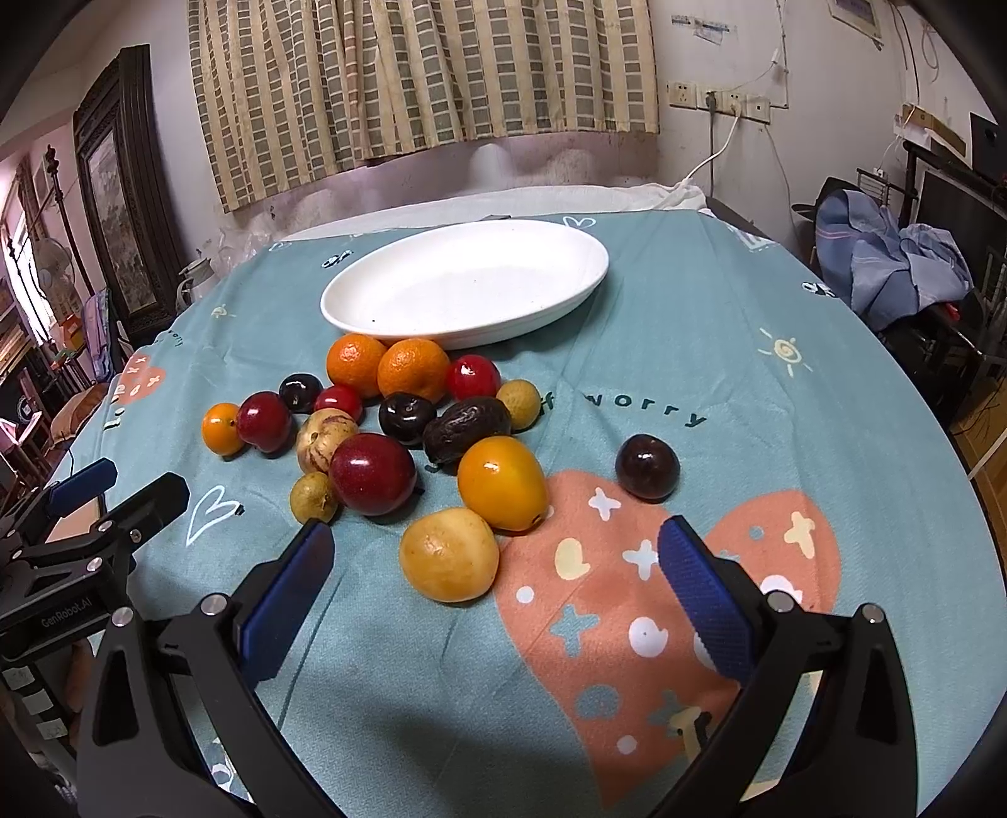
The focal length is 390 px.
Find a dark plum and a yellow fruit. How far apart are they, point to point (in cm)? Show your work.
Dark plum: pixel (647, 466), depth ≈ 15.9 cm
Yellow fruit: pixel (449, 554), depth ≈ 13.2 cm
Difference in the image plane ≈ 8.7 cm
Depth difference = 15.9 - 13.2 = 2.7 cm
Distance = sqrt(difference in the image plane^2 + depth difference^2) = sqrt(8.7^2 + 2.7^2) = 9.1 cm
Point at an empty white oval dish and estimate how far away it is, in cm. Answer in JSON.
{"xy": [466, 284], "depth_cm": 35.4}
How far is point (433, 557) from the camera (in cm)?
13.1
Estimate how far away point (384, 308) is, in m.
0.336
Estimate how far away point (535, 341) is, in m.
0.270
